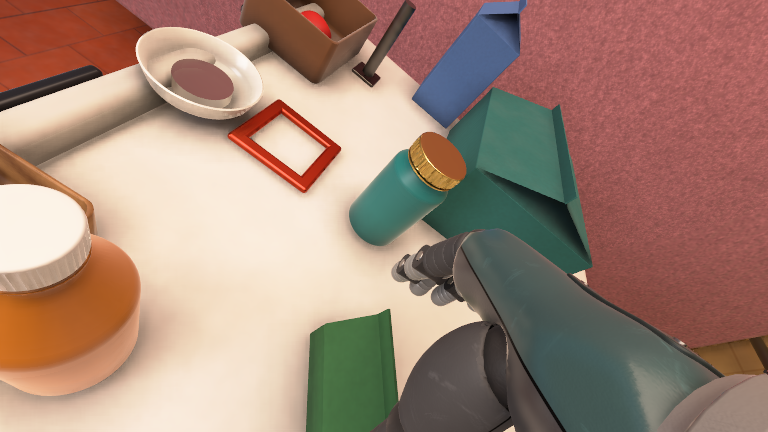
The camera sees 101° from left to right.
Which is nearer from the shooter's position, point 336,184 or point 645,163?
point 336,184

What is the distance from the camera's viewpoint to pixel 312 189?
359mm

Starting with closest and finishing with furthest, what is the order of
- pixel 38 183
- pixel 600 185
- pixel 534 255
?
pixel 534 255 < pixel 38 183 < pixel 600 185

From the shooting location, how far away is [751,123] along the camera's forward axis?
0.825m

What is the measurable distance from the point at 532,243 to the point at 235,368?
0.349 meters

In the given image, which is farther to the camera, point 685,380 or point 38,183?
point 38,183

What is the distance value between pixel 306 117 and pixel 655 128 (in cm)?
99.7

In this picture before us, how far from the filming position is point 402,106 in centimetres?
56.6

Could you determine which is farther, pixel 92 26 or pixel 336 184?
pixel 92 26

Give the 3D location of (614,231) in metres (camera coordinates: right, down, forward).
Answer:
(0.822, 0.055, 1.144)

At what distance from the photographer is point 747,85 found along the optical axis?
0.781 m

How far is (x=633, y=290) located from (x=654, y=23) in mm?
984

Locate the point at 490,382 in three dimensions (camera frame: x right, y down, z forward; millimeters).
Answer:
(29, 45, 87)

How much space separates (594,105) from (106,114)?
1075 mm

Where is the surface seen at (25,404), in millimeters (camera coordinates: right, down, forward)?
(-194, 102, 174)

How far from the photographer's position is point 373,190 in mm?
326

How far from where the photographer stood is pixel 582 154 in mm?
1008

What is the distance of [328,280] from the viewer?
312 mm

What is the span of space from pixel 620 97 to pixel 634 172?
0.840ft

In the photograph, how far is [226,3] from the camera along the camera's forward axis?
3.478ft

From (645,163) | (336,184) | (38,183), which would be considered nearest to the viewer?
(38,183)

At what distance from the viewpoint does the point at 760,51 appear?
736mm

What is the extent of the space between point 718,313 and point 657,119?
894 millimetres
